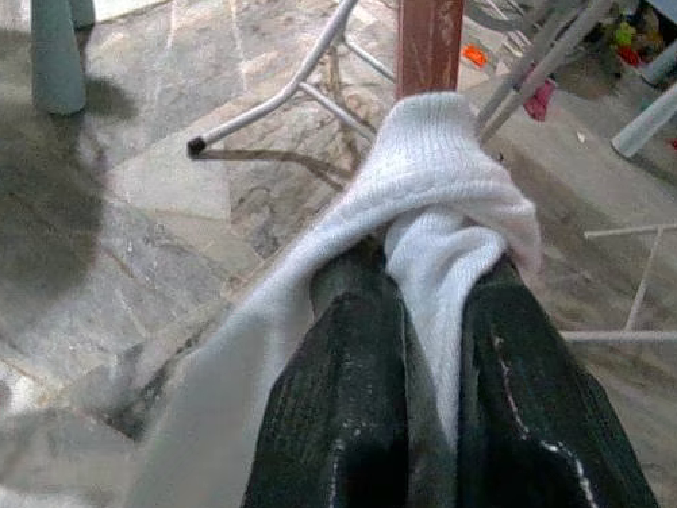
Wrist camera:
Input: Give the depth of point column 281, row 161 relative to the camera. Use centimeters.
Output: 112.8
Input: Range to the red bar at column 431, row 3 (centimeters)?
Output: 10.1
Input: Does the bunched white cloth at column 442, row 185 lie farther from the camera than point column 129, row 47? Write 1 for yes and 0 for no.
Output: 0
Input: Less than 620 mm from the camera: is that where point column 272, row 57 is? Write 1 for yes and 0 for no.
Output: 0
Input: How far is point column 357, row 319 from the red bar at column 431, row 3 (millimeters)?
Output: 66
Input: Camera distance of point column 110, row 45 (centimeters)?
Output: 112.7
